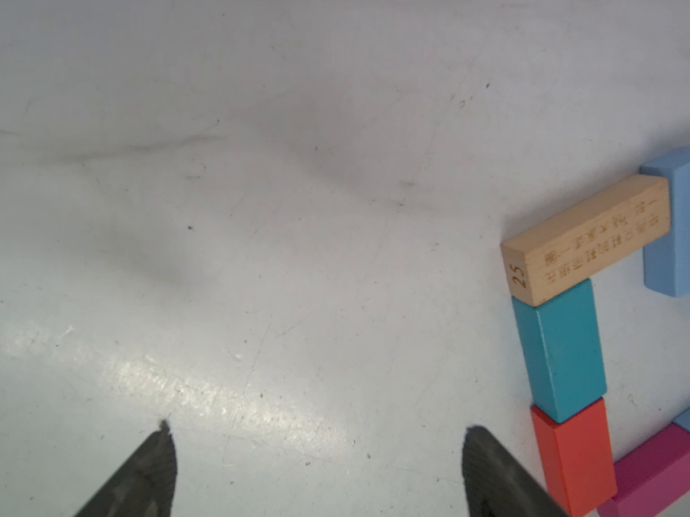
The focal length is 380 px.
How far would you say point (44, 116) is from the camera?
10.1 cm

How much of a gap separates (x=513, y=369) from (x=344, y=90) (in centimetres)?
14.7

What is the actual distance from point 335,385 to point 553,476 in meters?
0.133

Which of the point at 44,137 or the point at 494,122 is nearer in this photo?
the point at 44,137

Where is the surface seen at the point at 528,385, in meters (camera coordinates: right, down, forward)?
(0.088, 0.057, 0.205)

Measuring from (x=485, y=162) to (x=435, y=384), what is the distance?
9.3 cm

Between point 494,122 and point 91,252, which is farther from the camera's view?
point 494,122

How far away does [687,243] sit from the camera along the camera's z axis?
192 mm

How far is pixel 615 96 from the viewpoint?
0.174 metres

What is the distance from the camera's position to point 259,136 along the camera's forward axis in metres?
0.125

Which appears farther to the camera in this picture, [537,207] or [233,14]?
[537,207]

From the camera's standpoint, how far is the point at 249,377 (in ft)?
0.487

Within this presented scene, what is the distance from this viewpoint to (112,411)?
5.24 inches

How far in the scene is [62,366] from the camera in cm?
12.2

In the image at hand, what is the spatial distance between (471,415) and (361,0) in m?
0.175

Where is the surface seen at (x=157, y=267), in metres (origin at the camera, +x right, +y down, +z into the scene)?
(-0.064, 0.003, 0.125)

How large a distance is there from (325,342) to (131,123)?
102mm

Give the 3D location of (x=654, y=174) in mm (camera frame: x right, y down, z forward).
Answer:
(137, -37, 187)

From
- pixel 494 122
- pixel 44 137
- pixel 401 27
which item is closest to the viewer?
pixel 44 137

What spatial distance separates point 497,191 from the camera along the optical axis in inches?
6.53

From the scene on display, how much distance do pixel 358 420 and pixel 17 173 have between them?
15.3 cm

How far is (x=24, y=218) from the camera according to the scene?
106mm

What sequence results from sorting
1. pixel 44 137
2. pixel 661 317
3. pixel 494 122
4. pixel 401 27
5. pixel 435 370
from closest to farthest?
pixel 44 137 < pixel 401 27 < pixel 494 122 < pixel 435 370 < pixel 661 317
